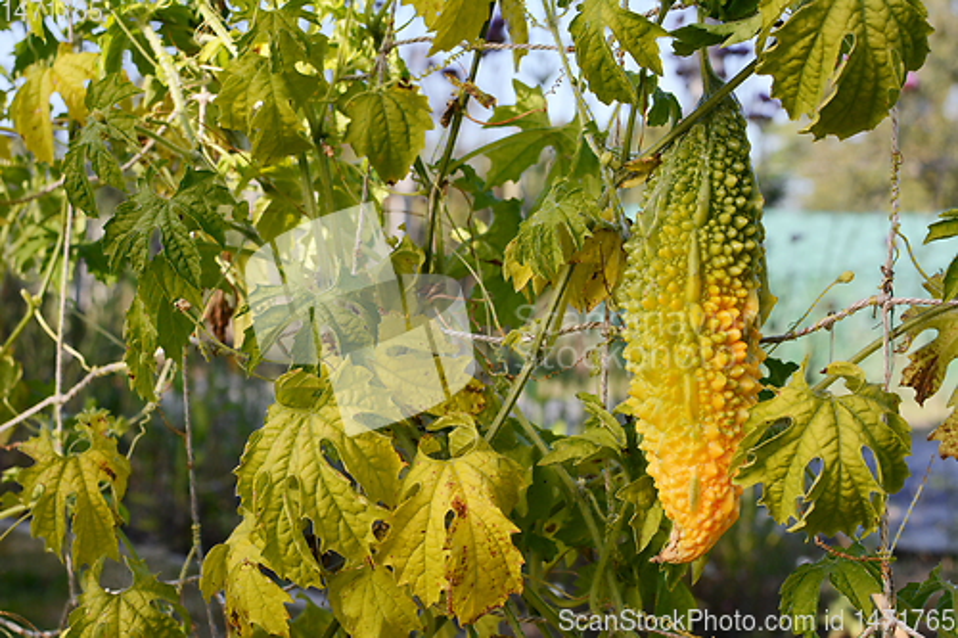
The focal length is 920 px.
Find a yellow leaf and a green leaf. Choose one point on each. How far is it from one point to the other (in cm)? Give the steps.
Yellow leaf: pixel (466, 537), depth ≈ 39.7 cm
Green leaf: pixel (313, 479), depth ≈ 40.8 cm
Offset across the image ≈ 7.2 cm
Depth offset = 40.8 - 39.7 = 1.1 cm
Straight-line distance = √(offset across the image² + depth offset²) = √(7.2² + 1.1²) = 7.3 cm
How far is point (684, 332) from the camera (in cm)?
36.2
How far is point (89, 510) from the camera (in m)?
0.50
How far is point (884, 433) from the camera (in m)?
0.37
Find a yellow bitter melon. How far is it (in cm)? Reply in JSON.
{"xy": [696, 322], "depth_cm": 36.0}
